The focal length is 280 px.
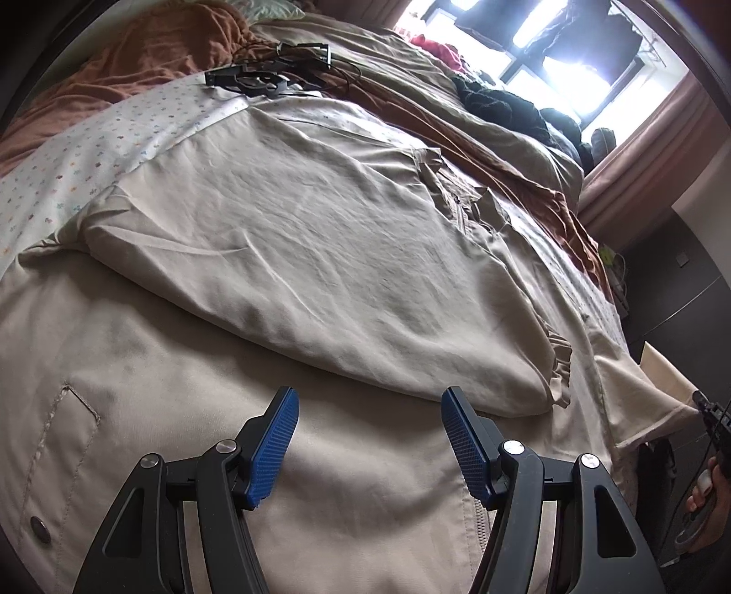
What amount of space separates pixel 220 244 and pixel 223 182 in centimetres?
7.2

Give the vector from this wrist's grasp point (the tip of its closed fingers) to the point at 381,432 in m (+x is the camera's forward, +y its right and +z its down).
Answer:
(0.013, 0.009, 0.027)

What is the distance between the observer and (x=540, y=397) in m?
0.19

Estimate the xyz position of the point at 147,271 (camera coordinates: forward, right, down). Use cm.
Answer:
(11.5, -11.6, -2.5)

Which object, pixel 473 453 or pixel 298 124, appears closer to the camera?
pixel 473 453

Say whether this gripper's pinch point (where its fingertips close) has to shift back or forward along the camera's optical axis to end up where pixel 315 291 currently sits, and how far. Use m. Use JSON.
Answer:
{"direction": "forward", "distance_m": 0.040}

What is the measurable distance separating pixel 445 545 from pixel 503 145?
2.730ft

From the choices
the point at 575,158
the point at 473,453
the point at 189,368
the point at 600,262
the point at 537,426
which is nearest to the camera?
the point at 473,453

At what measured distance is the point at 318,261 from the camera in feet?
0.61

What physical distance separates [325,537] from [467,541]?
8.3cm

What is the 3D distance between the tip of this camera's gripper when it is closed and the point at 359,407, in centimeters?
2.2

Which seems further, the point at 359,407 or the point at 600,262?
the point at 600,262

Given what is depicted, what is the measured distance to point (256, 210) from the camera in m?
0.19

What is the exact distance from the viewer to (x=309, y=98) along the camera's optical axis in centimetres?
33.5

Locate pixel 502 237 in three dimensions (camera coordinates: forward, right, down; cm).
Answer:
(37.6, 20.5, -12.0)

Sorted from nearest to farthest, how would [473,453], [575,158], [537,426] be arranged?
[473,453] → [537,426] → [575,158]

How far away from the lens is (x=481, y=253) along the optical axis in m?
0.29

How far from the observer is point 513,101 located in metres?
0.70

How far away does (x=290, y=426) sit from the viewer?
0.326ft

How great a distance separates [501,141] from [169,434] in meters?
0.86

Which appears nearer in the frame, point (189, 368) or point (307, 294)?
point (189, 368)

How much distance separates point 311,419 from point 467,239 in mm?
253

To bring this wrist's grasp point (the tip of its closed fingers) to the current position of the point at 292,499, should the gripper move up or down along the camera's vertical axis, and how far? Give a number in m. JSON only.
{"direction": "down", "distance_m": 0.045}

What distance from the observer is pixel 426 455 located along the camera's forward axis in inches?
5.74

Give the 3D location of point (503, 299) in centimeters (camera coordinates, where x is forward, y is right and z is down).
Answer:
(25.4, 13.5, -1.7)

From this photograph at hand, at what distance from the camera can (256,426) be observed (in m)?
0.08

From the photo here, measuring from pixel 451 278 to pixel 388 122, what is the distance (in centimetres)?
40.0
